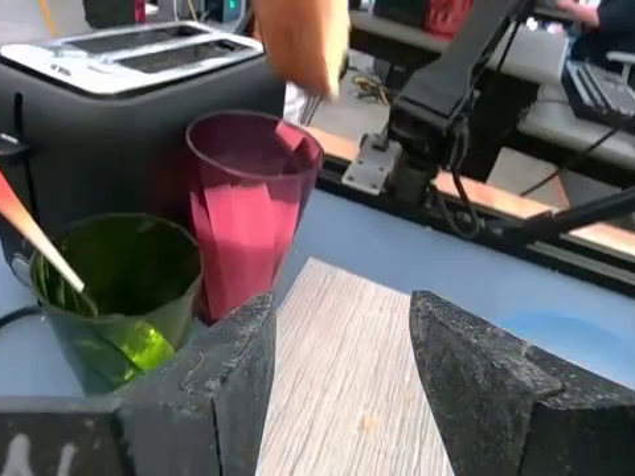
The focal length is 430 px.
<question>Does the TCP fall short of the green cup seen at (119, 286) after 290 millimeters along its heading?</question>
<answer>no</answer>
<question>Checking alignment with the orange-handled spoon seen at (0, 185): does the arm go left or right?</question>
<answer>left</answer>
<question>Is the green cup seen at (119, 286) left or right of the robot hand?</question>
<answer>left</answer>
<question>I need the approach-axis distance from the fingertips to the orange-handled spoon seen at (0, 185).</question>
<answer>109 millimeters</answer>
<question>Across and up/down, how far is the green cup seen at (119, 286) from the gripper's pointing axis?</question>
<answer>134 millimeters to the left, then 68 millimeters down</answer>
